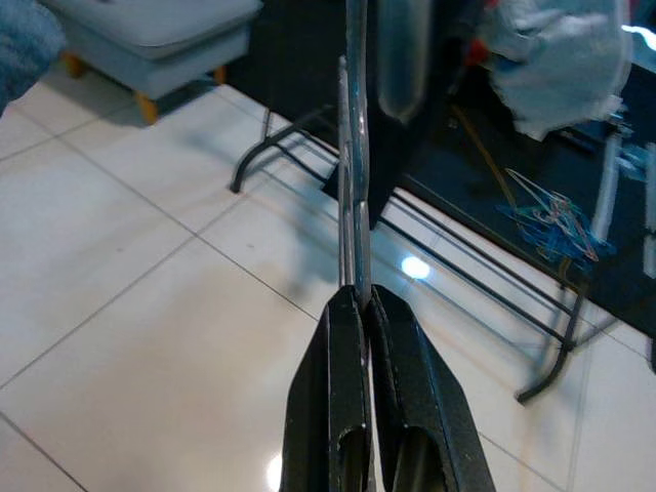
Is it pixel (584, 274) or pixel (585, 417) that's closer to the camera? Pixel (585, 417).
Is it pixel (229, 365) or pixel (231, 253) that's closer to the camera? Pixel (229, 365).
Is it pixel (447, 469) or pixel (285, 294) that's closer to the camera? Pixel (447, 469).
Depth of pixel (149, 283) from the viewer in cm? 93.0 centimeters.
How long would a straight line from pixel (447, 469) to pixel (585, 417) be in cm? 111.7 centimeters.
